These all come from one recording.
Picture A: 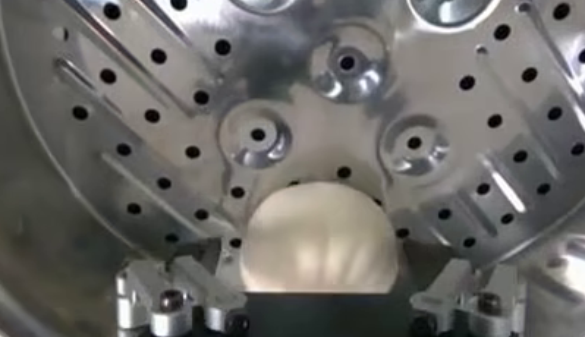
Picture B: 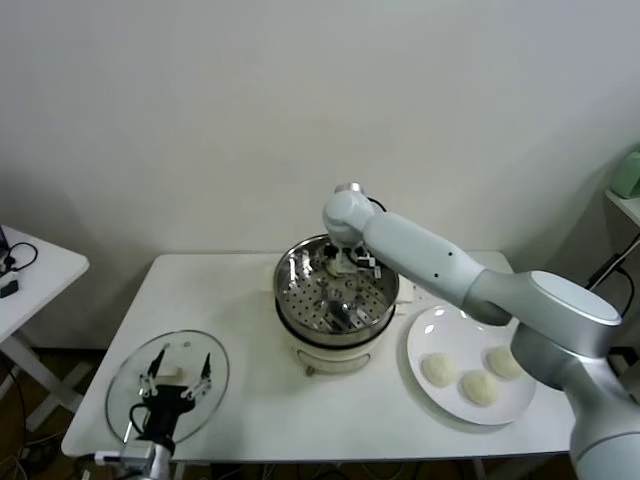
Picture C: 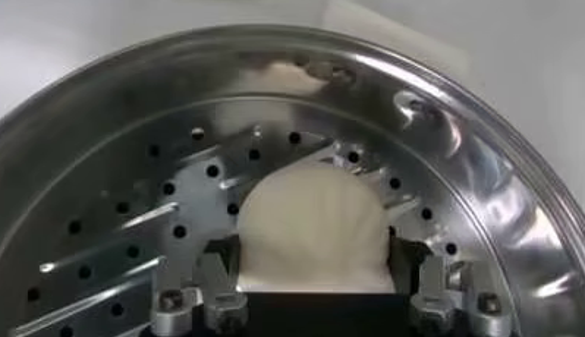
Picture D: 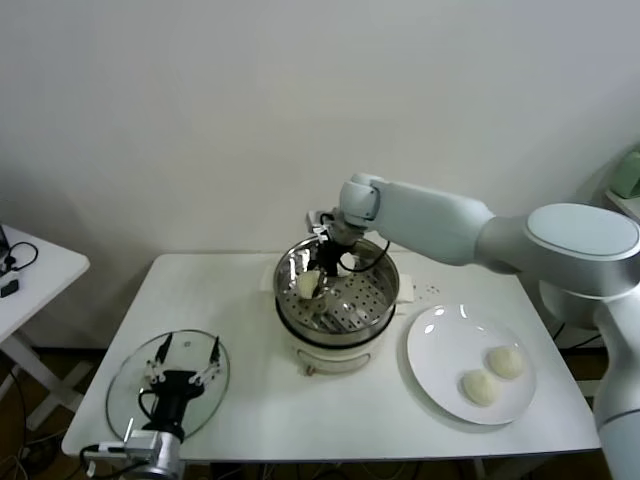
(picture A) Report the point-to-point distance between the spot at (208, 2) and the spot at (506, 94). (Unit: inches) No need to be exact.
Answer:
approx. 5 inches
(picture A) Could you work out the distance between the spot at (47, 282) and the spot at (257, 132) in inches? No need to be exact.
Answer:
approx. 4 inches
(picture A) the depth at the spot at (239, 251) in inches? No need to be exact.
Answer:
approx. 10 inches
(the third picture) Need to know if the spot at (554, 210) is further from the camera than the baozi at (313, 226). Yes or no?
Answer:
no
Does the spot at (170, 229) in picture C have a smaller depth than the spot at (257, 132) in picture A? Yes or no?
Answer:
no
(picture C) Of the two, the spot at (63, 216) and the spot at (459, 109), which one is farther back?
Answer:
the spot at (63, 216)
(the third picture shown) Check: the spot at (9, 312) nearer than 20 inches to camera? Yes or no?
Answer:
yes
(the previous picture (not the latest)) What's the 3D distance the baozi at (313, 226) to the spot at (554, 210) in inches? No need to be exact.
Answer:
approx. 4 inches
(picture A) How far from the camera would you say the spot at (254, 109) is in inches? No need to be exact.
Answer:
approx. 8 inches
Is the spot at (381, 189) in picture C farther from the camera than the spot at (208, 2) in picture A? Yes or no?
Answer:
yes
